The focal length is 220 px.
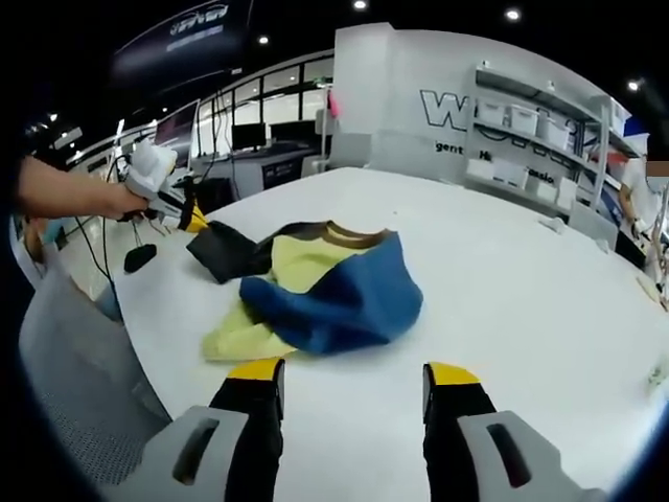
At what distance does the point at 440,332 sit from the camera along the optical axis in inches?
9.39

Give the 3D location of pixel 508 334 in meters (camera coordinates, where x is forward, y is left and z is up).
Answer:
(0.224, -0.214, -0.096)

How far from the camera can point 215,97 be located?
370.9 centimetres

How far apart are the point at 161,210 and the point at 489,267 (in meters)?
0.573

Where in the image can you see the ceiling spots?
(359, 5)

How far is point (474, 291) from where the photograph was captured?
0.300m

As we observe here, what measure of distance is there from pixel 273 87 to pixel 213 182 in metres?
2.665

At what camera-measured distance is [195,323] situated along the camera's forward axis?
233mm

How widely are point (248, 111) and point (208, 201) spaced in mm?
2960

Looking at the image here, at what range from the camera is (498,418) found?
0.045 metres

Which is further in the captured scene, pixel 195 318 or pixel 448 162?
pixel 448 162

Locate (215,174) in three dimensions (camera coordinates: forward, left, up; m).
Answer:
(2.260, 1.632, 1.095)

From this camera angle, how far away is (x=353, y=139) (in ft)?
7.504

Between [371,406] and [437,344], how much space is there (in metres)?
0.104

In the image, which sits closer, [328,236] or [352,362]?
[352,362]

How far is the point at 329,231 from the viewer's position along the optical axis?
43.1 centimetres

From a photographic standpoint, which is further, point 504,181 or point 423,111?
point 423,111

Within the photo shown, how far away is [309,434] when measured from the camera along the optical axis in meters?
0.141
